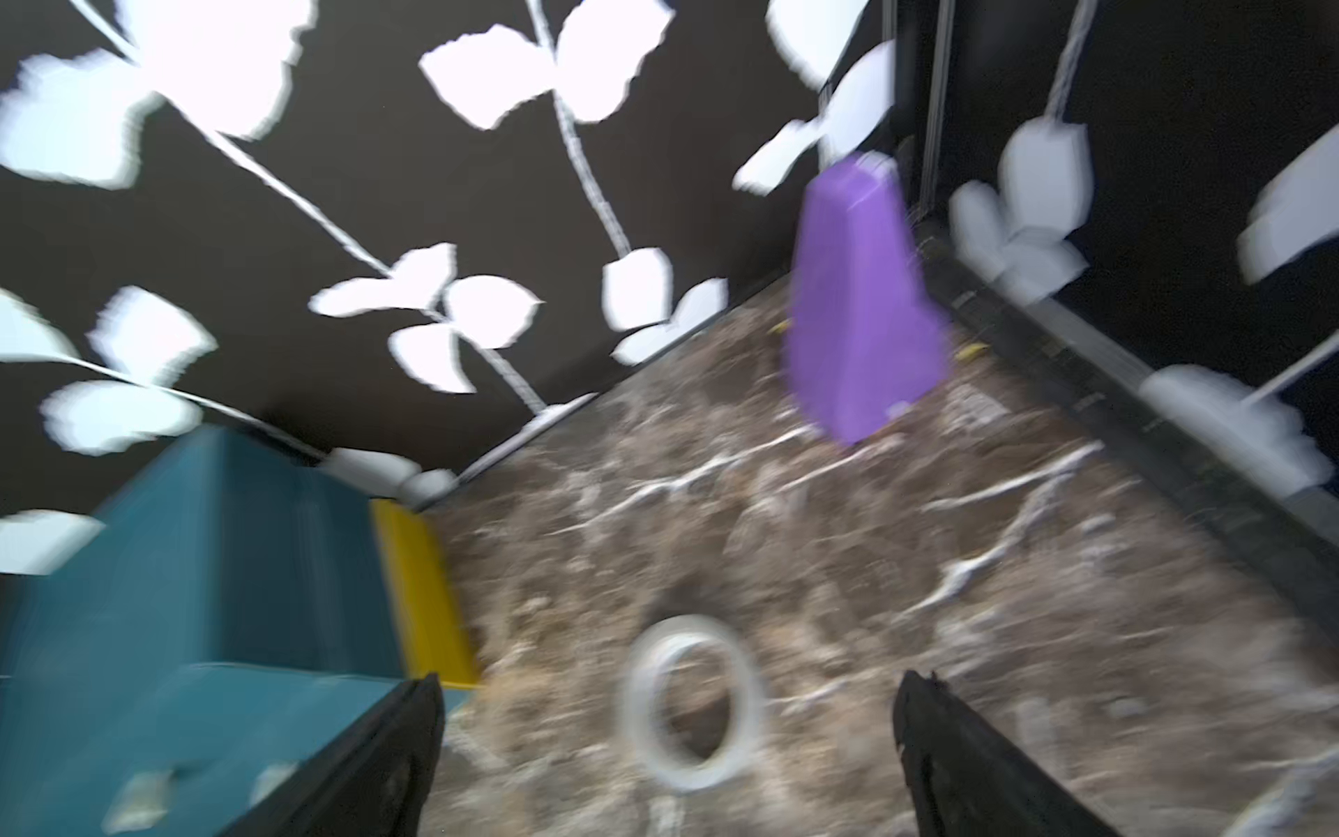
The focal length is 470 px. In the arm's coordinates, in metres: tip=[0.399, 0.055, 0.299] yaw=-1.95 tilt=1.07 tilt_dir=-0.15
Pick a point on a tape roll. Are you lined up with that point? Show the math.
Tape roll: pixel (676, 635)
Spot straight below the gripper: (828, 734)
Gap right in the image ≈ -0.092 m
Gap up in the image ≈ 0.058 m
Image right, in the arm's axes = (cos(yaw), sin(yaw)) = (cos(-1.95), sin(-1.95)) = (-0.370, -0.929)
Image up, in the arm's axes = (-sin(yaw), cos(yaw)) = (0.929, -0.370)
Move = gap right × image right + gap up × image up = -0.092 × (-0.370, -0.929) + 0.058 × (0.929, -0.370) = (0.088, 0.064) m
Goal = tip + move = (0.399, 0.055) + (0.088, 0.064) = (0.487, 0.119) m
Distance to move = √(0.088² + 0.064²) = 0.109 m
Lined up (within 0.02 m)? 0.109 ≥ 0.02, so no
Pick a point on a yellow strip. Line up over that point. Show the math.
Yellow strip: pixel (434, 646)
Spot straight below the gripper: (828, 734)
Gap right in the image ≈ -0.320 m
Gap up in the image ≈ 0.062 m
Image right, in the arm's axes = (cos(yaw), sin(yaw)) = (cos(-1.95), sin(-1.95)) = (-0.370, -0.929)
Image up, in the arm's axes = (-sin(yaw), cos(yaw)) = (0.929, -0.370)
Move = gap right × image right + gap up × image up = -0.320 × (-0.370, -0.929) + 0.062 × (0.929, -0.370) = (0.176, 0.274) m
Goal = tip + move = (0.399, 0.055) + (0.176, 0.274) = (0.575, 0.329) m
Distance to move = √(0.176² + 0.274²) = 0.326 m
Lined up before the move (within 0.02 m)? 0.326 ≥ 0.02, so no
